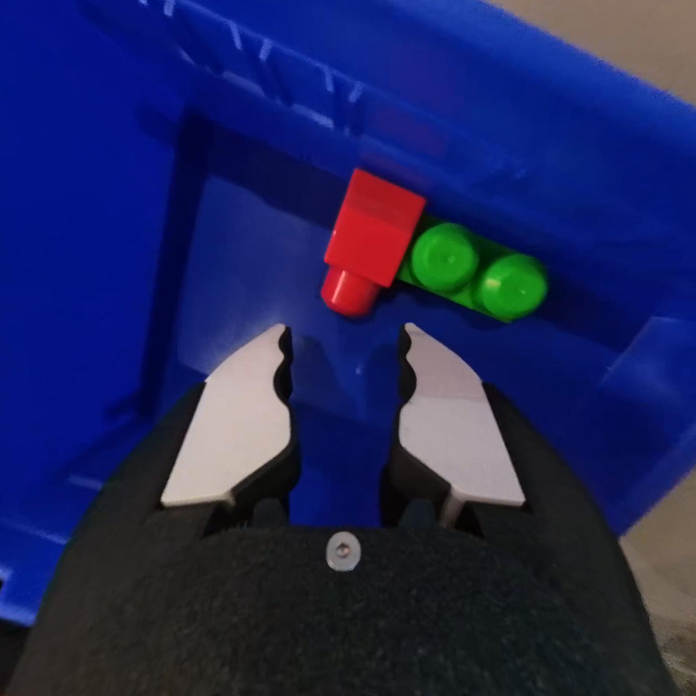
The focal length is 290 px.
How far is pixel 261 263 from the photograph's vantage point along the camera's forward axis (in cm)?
16.1

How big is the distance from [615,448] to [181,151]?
0.881 ft

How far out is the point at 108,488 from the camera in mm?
62

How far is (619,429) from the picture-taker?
155 millimetres

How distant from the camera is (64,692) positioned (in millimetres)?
36

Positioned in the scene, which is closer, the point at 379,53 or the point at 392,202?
the point at 379,53

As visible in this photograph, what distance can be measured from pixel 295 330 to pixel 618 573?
15.3 centimetres

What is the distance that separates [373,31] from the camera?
5.2 centimetres

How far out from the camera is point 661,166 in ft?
0.185

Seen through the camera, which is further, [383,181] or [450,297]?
[450,297]

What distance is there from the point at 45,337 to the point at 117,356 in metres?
0.042

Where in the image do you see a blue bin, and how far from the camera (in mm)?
(113, 226), 130 mm

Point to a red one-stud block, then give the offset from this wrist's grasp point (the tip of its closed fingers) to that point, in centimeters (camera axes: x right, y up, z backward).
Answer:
(371, 233), offset (1.1, 3.8, 2.2)

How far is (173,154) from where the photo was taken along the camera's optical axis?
143 mm

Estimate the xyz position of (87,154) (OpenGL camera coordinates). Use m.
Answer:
(-0.097, 0.072, -0.109)

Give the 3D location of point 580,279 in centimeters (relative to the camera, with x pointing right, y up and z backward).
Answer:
(11.4, 3.3, -14.3)

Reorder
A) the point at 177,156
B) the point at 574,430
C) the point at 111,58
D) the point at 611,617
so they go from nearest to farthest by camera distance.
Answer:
the point at 611,617
the point at 111,58
the point at 177,156
the point at 574,430

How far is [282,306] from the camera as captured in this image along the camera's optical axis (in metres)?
0.168

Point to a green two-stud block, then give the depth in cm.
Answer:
[474, 269], 11.8 cm

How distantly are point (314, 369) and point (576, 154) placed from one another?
0.147 meters
